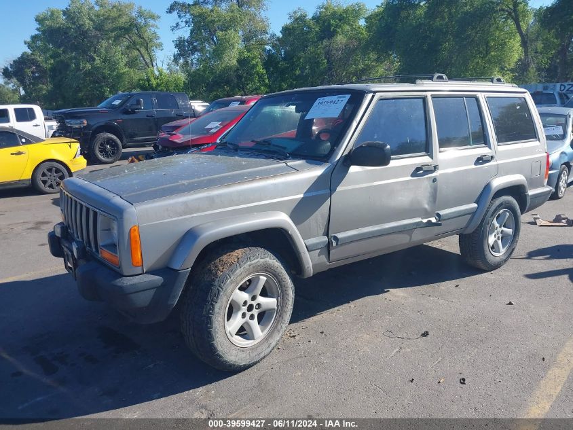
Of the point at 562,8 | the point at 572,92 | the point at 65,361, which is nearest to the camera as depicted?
the point at 65,361

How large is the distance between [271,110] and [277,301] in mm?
1975

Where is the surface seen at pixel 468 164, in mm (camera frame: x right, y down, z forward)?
(1744, -487, 4693)

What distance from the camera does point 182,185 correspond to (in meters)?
3.30

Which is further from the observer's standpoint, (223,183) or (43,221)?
(43,221)

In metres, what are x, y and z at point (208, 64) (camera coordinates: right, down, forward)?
(-3.93, -7.58, 24.76)

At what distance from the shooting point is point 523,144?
17.5 ft

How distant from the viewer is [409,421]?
2920 mm

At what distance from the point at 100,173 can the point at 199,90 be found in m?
24.0

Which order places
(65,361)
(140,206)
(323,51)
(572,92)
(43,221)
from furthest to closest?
(323,51) → (572,92) → (43,221) → (65,361) → (140,206)

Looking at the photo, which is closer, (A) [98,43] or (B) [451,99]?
(B) [451,99]

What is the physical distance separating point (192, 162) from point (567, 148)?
7.91m

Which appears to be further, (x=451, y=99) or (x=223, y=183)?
(x=451, y=99)

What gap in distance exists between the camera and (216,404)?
309 centimetres

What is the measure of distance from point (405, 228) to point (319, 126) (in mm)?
1155

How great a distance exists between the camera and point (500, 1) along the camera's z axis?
75.1 ft

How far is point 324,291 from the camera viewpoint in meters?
4.81

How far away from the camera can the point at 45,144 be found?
9.77 metres

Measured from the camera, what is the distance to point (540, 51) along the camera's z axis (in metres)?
31.5

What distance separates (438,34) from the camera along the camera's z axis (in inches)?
951

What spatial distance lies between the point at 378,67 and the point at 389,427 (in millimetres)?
33806

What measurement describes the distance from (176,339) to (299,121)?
2120 mm

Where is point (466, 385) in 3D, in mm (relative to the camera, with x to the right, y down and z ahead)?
(1194, 1133, 3261)
